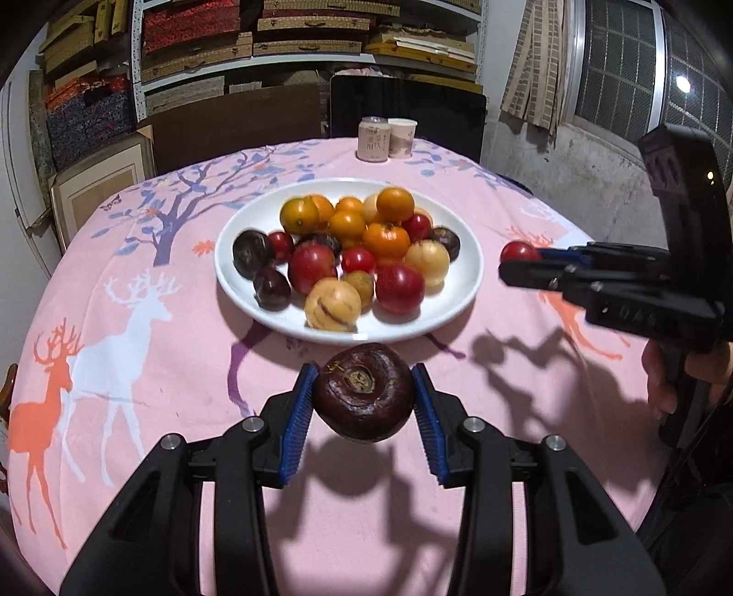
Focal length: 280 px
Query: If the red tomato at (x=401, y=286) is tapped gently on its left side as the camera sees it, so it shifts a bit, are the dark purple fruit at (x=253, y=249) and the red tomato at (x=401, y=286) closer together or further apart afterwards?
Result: further apart
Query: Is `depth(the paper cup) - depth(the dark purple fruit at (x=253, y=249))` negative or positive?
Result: positive
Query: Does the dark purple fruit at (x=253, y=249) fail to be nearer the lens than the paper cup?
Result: no
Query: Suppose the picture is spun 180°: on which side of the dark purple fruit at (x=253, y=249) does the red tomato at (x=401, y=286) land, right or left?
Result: left
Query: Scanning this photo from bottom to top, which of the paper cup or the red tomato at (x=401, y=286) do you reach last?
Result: the paper cup
